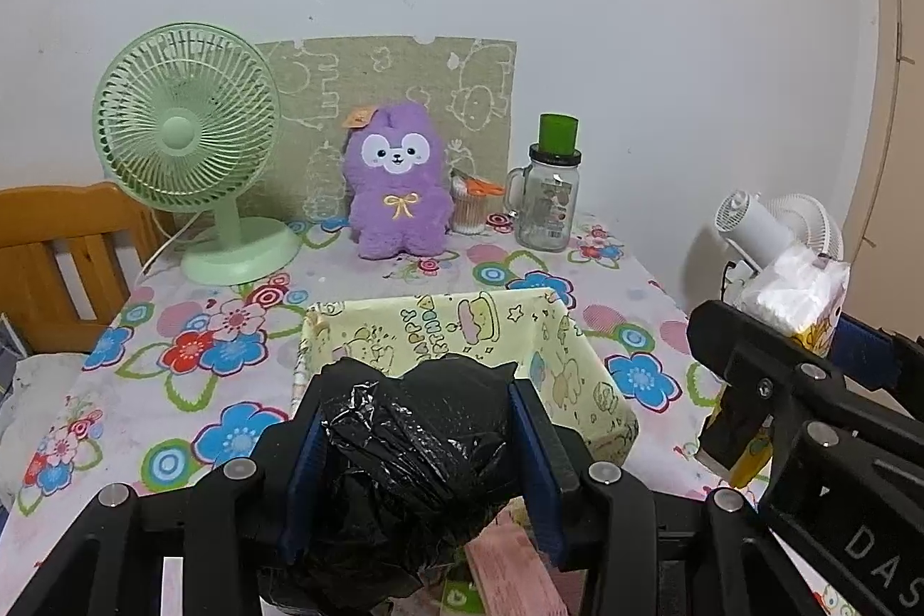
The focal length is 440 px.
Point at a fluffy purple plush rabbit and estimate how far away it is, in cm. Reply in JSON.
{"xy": [396, 159], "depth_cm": 55.4}
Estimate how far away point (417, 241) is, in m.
0.565
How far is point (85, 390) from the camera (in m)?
0.340
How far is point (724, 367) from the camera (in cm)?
9.5
